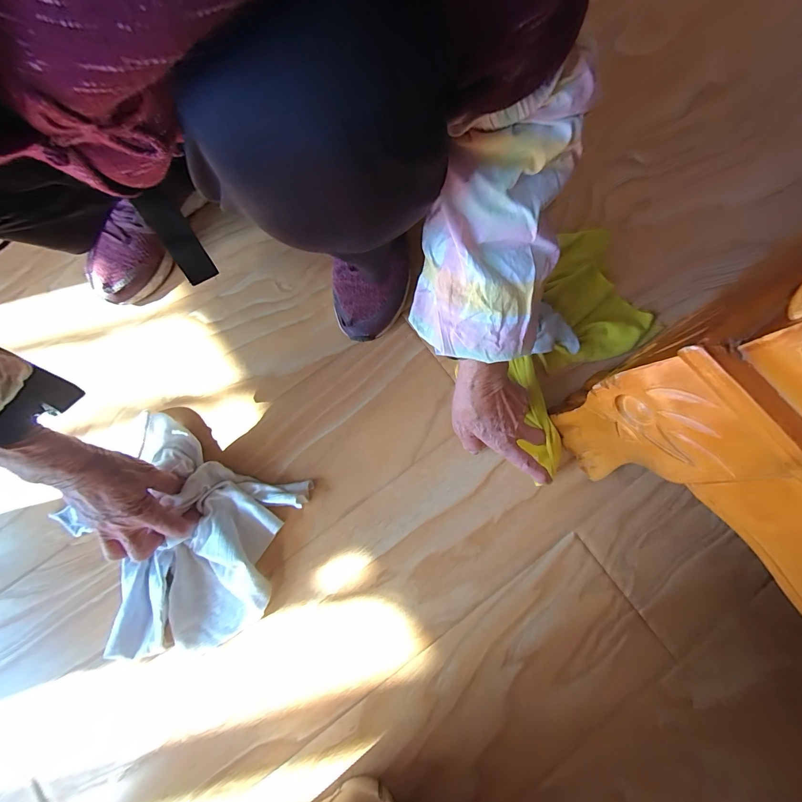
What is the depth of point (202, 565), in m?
0.388
